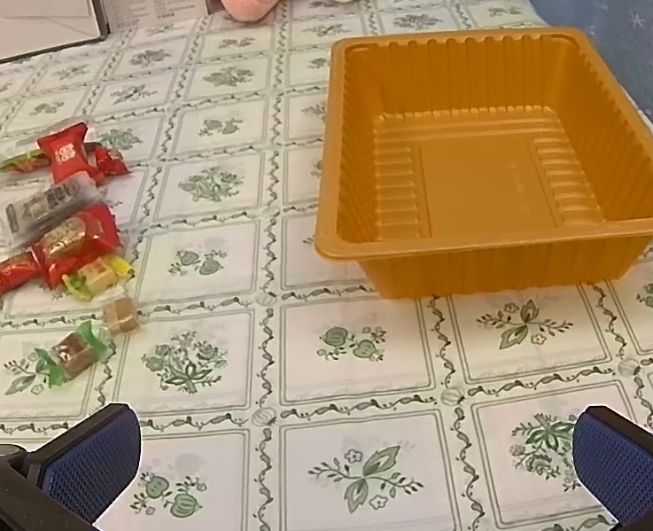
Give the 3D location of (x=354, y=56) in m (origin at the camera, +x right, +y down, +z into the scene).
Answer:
(0.022, -0.171, 0.525)

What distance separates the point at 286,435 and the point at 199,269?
0.485 ft

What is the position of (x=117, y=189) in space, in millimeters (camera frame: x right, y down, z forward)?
(-171, -62, 524)

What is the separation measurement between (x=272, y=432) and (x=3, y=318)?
0.730 feet

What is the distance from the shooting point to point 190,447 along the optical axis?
34.0 centimetres

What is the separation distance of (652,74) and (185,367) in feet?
3.08

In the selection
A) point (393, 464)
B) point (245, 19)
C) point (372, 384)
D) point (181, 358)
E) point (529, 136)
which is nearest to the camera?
point (393, 464)

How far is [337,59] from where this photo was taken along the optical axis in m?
0.51

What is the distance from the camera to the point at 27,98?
2.214ft

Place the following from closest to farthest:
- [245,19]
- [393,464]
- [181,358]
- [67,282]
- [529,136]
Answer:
[393,464], [181,358], [67,282], [529,136], [245,19]

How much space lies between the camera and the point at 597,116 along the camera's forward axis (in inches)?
17.57

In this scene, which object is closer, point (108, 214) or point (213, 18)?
point (108, 214)

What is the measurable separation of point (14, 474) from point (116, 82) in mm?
648

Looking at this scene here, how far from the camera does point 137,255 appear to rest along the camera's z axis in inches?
18.11

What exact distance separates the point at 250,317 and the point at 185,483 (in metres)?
0.12

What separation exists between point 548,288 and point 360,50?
0.26m

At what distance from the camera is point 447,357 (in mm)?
361

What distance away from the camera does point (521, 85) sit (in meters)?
0.53

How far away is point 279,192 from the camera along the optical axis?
0.49m

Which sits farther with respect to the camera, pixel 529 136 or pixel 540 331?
pixel 529 136

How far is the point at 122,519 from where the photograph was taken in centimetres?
31.0

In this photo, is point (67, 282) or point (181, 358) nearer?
point (181, 358)

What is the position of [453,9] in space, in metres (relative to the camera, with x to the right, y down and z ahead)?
(0.142, -0.290, 0.705)
